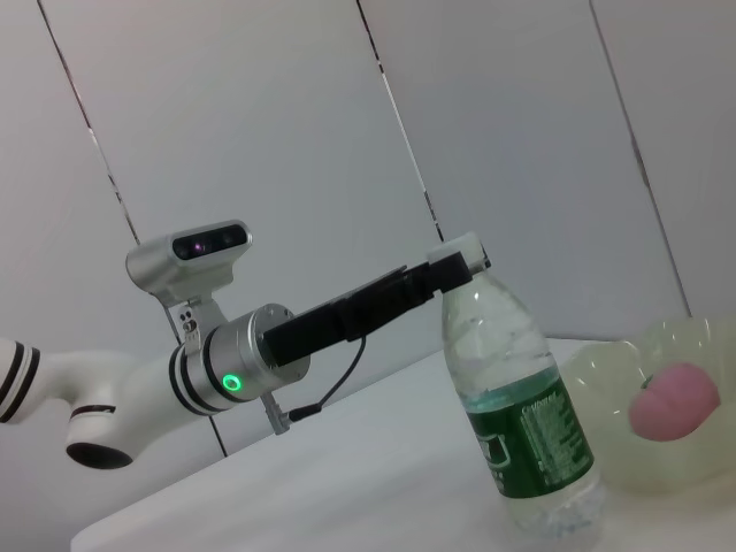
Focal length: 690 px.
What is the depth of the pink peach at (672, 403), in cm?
49.5
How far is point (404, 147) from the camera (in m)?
1.013
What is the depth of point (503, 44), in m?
0.767
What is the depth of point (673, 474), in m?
0.460
